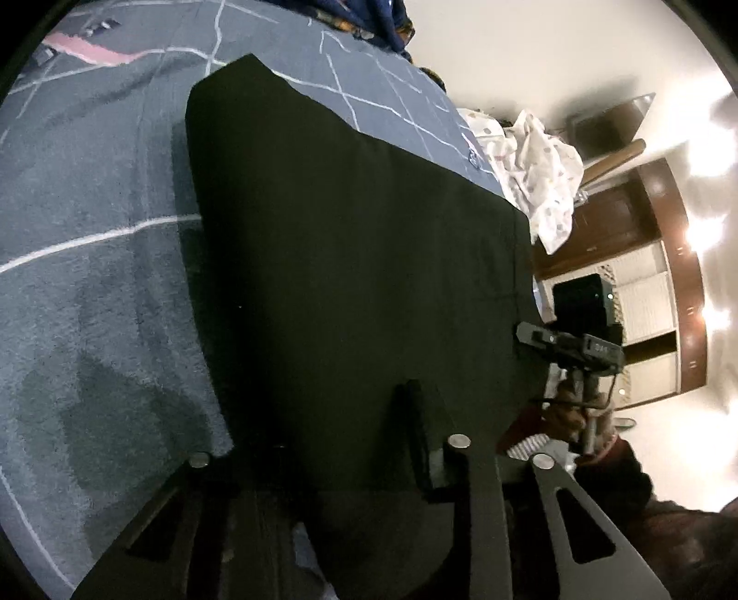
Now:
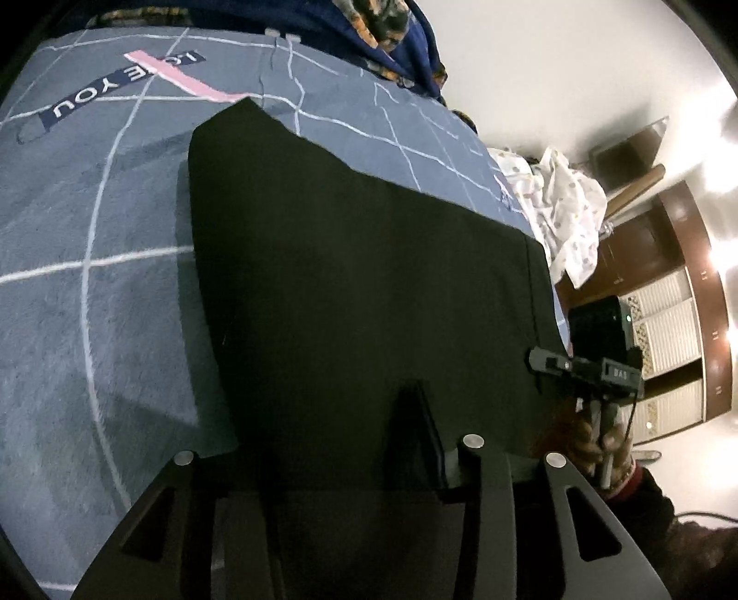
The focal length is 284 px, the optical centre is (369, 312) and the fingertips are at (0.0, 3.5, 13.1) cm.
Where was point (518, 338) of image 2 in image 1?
[502, 311]
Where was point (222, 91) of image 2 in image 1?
[125, 53]
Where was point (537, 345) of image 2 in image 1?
[521, 318]
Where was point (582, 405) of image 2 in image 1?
[565, 375]
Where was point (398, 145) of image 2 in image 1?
[340, 93]
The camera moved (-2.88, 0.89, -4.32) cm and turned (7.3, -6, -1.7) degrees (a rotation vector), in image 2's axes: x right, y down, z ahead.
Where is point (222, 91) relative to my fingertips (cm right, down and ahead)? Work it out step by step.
In image 1: (125, 53)
Lens distortion: too large to triangulate
Depth by eye ≈ 13.6 cm
Right of the camera ≈ -10.6 cm
Down from the camera ≈ -15.9 cm
Offset = (right, down, depth) − fingertips = (-10.6, -15.9, 13.6) − (0.0, 3.5, 13.1) = (-10.6, -19.4, 0.5) cm
Is that point where the fingertips would close? no
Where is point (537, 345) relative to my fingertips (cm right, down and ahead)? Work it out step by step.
In image 1: (521, 318)
Lens distortion: too large to triangulate
Depth by eye ≈ 21.3 cm
Right of the camera ≈ 14.4 cm
Down from the camera ≈ 2.8 cm
Offset = (right, down, depth) − fingertips = (14.4, 2.8, 21.3) − (0.0, 3.5, 13.1) = (14.4, -0.7, 8.2) cm
Is that point where the fingertips would close? no
